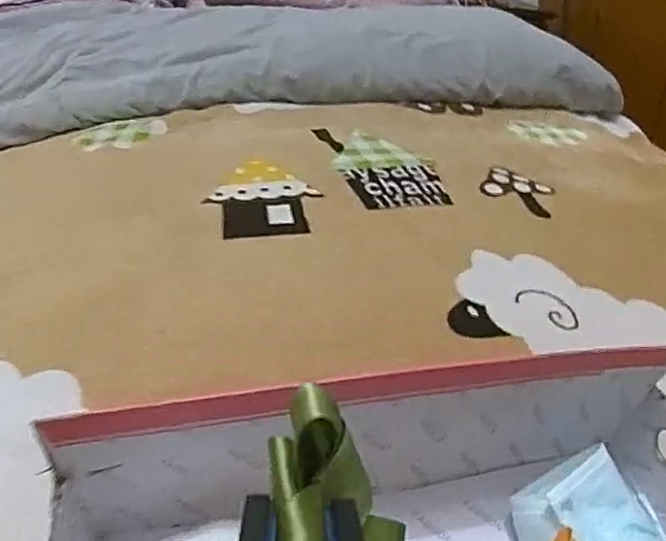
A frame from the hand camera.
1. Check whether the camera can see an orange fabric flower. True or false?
False
2. Using depth, how far is point x=434, y=490 from point x=551, y=440? Answer in a sentence.
The segment joining point x=434, y=490 and point x=551, y=440 has a length of 2.6 in.
3. Tell me how far it is between point x=96, y=11 and the green satin ribbon @ x=316, y=445. Answer in a sentence.
The actual distance between point x=96, y=11 and the green satin ribbon @ x=316, y=445 is close to 49.4 in.
4. What depth would a depth sensor at the camera report for point x=376, y=282? Answer in a sentence.
From where the picture was taken, point x=376, y=282 is about 17.7 in away.
